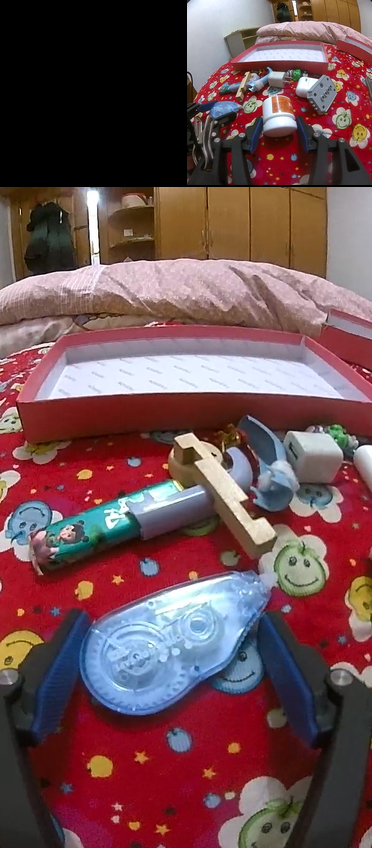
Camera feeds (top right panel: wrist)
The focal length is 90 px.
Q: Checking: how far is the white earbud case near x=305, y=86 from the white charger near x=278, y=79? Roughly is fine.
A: About 50 mm.
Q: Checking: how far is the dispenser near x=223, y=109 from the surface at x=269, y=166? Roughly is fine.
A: About 132 mm.
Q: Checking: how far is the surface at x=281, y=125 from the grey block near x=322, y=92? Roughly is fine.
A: About 82 mm.
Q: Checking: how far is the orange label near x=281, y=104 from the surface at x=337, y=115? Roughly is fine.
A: About 91 mm.
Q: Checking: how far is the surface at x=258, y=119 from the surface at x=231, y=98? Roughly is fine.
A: About 115 mm.
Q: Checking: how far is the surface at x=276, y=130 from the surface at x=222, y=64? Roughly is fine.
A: About 1588 mm.
